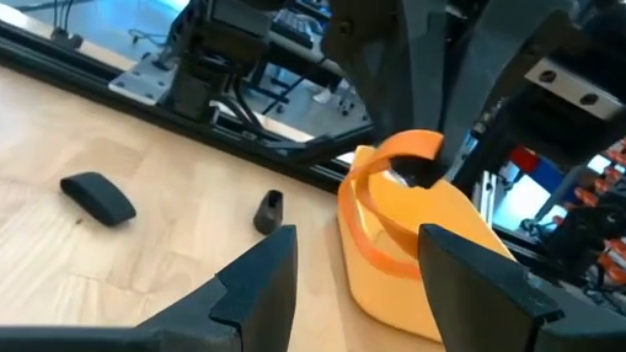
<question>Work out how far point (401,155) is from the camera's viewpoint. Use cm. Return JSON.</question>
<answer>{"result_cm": 10.0}</answer>
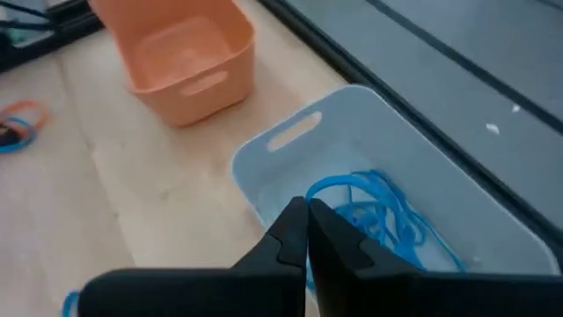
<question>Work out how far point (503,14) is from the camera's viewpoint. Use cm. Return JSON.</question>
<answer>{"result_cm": 157.9}</answer>
